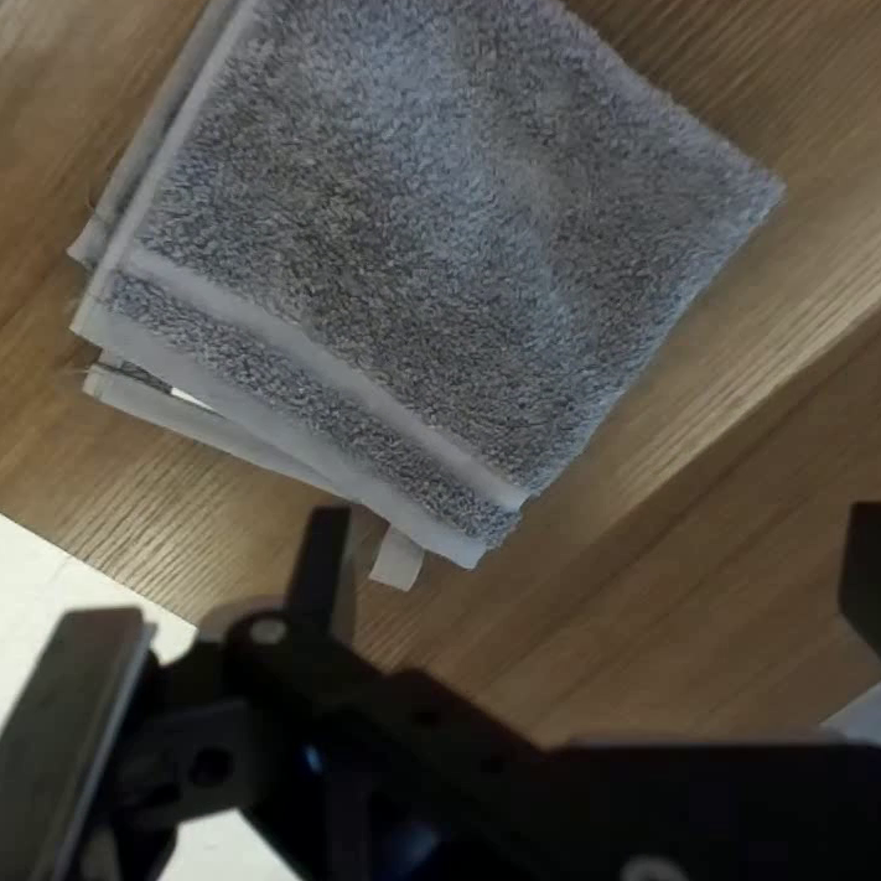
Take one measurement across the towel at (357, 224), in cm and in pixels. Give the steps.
Actual span: about 18.9 cm
Opposite edges: (167, 75), (604, 419)
Apparent span = sqrt((604 - 167)^2 + (419 - 75)^2) = 556 px
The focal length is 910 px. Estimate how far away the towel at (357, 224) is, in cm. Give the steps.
Depth = focal length * actual span / apparent span = 910 * 18.9 / 556 = 30.9 cm
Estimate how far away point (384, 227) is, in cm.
30.4
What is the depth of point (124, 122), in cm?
28.1
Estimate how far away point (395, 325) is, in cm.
32.1
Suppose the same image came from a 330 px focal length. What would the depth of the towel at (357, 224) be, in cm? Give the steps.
Depth = focal length * actual span / apparent span = 330 * 18.9 / 556 = 11.2 cm
